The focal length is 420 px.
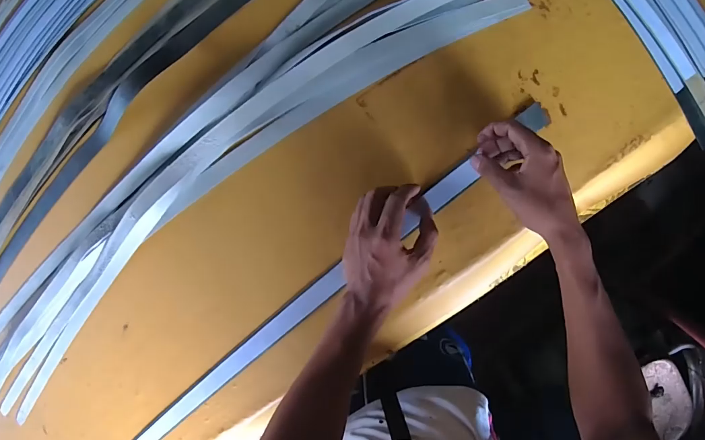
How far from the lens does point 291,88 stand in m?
0.46

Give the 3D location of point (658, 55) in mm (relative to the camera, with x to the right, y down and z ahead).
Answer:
(403, -252, 422)

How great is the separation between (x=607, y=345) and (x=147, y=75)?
59.2cm

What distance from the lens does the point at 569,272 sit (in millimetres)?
356

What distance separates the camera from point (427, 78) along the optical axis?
0.46 meters

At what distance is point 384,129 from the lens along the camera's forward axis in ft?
1.54

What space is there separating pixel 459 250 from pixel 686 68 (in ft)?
1.39

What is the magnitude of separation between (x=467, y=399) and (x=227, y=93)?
0.50 metres

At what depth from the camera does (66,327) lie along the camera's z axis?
51.9 cm

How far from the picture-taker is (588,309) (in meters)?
0.34

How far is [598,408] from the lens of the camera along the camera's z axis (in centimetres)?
32.2

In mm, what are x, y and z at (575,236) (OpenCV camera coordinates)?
(208, 9, 349)

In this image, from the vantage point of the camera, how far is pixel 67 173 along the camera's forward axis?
50.3 cm

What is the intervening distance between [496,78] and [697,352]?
0.92 m

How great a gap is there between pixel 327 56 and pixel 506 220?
0.28m

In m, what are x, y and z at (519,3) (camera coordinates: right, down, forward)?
(0.197, -0.282, 0.439)

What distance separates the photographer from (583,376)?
34.4cm
